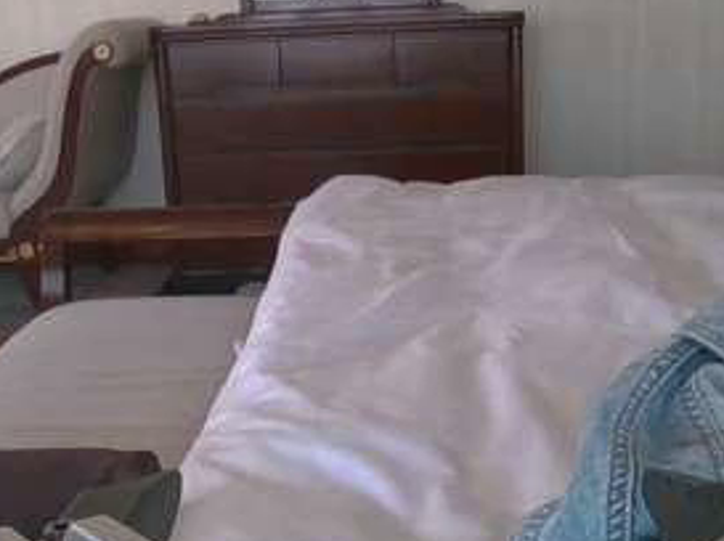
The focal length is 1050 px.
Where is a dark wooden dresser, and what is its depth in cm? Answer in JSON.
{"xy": [279, 104], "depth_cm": 336.0}
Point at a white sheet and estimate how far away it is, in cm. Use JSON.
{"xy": [438, 332], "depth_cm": 103.0}
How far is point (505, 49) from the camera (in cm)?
330.3
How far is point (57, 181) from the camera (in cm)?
316.8
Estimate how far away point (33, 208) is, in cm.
318.9
